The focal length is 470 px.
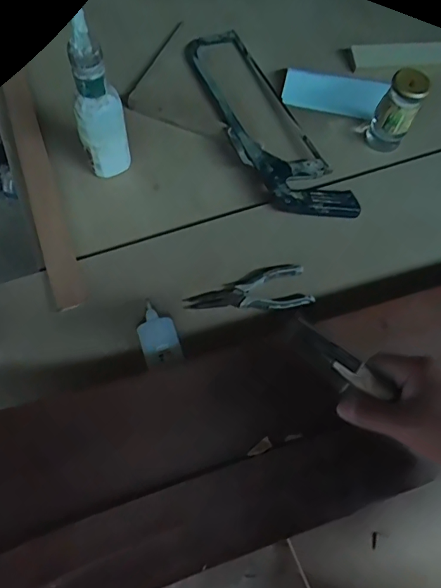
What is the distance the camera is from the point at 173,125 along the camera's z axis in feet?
2.509

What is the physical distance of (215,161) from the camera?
28.72 inches

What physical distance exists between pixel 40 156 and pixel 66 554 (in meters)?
0.542

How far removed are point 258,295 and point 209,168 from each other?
0.226m

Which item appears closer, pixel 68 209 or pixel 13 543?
pixel 13 543

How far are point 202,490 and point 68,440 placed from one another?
0.150 meters

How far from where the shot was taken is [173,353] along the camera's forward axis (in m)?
0.584

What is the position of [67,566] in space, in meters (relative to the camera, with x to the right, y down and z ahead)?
(-0.143, 0.255, 0.438)

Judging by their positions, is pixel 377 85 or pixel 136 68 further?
pixel 136 68

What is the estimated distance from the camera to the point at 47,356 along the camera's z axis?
57.8 centimetres

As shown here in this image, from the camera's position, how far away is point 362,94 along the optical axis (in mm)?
744

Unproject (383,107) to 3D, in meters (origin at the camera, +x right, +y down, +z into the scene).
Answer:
(0.249, -0.284, 0.713)

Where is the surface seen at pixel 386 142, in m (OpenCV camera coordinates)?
(0.269, -0.246, 0.757)

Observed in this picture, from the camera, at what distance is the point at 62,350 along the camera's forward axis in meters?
0.582

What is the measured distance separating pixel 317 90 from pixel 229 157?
0.205 metres

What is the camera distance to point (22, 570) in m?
0.414

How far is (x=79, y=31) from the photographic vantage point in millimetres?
533

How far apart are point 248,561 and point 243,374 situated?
21.0cm

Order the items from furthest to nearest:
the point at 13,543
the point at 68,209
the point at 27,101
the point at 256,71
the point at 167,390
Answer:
the point at 256,71 → the point at 27,101 → the point at 68,209 → the point at 167,390 → the point at 13,543

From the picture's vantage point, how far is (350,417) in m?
0.438

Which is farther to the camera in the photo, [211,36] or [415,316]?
[211,36]

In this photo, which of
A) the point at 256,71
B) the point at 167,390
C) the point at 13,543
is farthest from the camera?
the point at 256,71

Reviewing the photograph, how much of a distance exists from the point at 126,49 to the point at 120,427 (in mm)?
665
